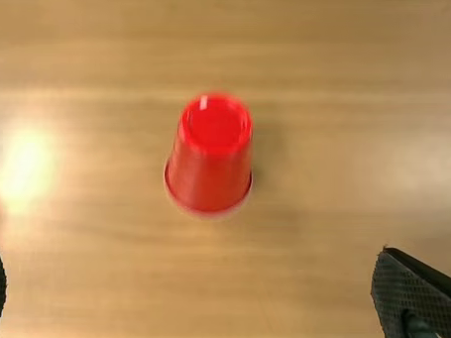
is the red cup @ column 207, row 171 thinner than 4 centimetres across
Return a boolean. False
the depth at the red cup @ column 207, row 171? 33.7 centimetres
